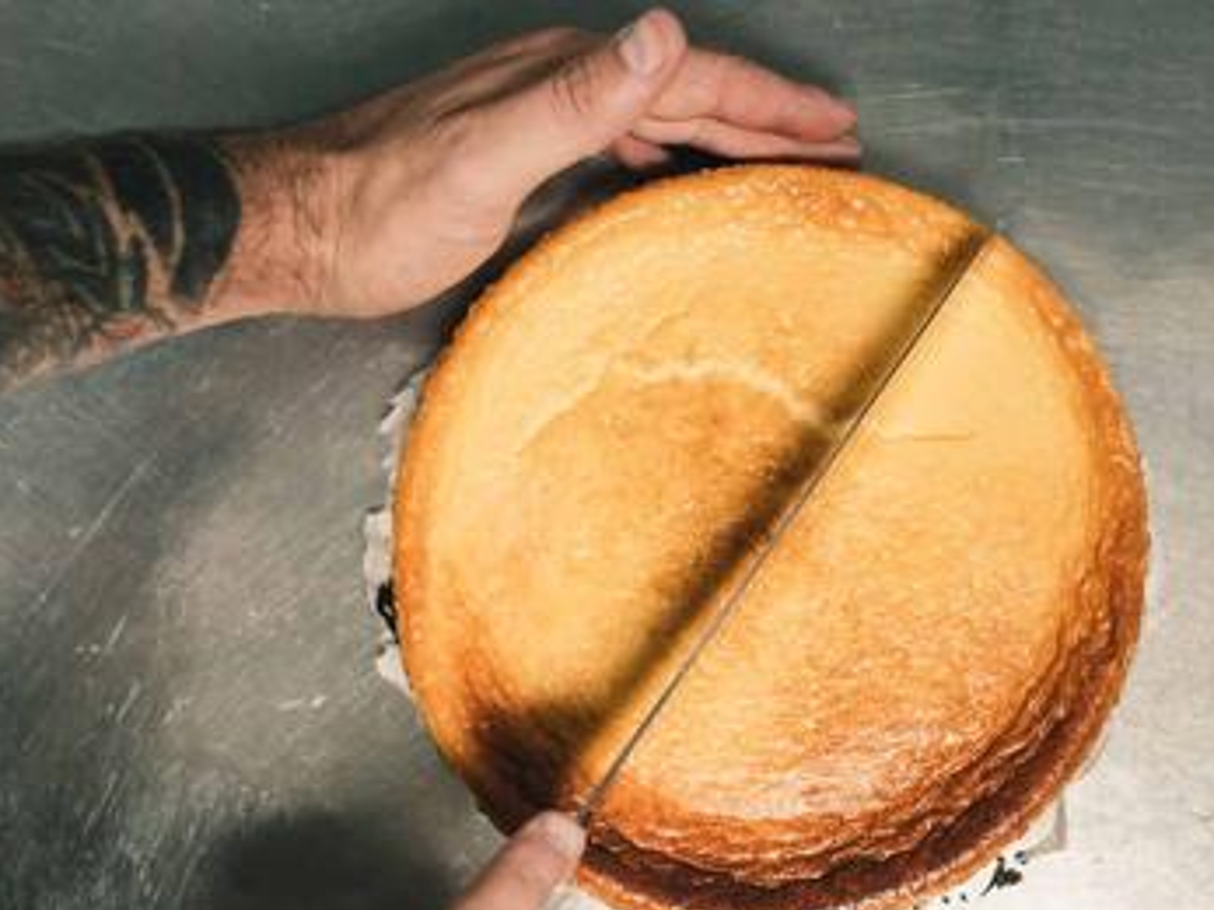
### 400 mm of clearance, enough for the golden brown crust? Yes or no?
yes

